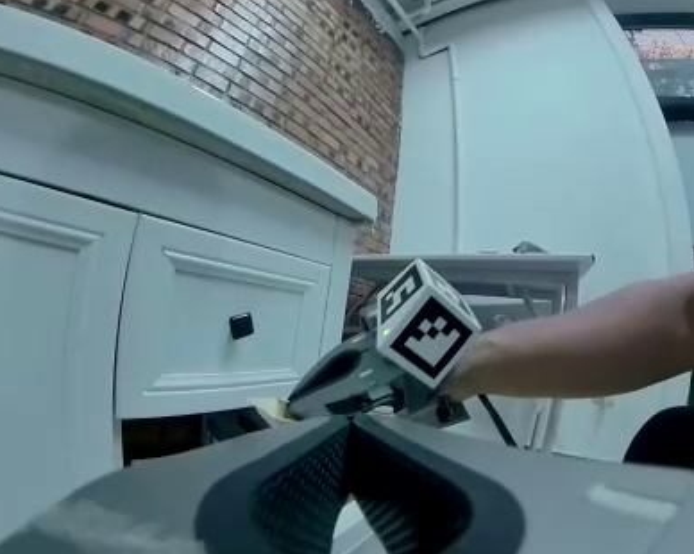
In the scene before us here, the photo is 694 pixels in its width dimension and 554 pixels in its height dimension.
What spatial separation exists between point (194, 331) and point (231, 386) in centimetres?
9.2

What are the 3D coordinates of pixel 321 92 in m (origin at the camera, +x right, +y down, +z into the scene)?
(-0.103, -0.779, 0.998)

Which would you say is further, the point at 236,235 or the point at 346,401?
the point at 236,235

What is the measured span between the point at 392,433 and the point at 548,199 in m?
1.25

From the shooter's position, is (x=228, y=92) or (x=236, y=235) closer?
(x=236, y=235)

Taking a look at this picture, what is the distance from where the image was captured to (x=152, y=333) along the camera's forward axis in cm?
25.2

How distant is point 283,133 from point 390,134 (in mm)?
733

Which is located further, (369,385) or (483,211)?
(483,211)

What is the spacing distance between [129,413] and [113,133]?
30.3cm

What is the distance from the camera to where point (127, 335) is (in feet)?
0.76

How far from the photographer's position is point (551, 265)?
510 mm

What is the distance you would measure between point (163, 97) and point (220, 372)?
0.33 meters

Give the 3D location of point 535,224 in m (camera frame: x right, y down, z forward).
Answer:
(0.777, -0.215, 0.980)

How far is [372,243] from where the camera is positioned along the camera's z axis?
127.9 cm

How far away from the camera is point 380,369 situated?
227mm

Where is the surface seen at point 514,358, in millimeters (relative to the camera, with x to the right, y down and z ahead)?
(153, 74, 221)

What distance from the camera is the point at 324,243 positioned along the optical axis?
0.44 m

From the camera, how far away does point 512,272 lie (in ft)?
1.94

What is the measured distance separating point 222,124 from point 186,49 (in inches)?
27.66

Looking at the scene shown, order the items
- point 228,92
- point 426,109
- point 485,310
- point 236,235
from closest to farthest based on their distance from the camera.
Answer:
1. point 236,235
2. point 228,92
3. point 485,310
4. point 426,109

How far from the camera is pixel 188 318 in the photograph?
283mm

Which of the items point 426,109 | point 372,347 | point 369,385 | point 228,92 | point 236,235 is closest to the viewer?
point 369,385

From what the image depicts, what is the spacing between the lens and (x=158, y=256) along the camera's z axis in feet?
0.83
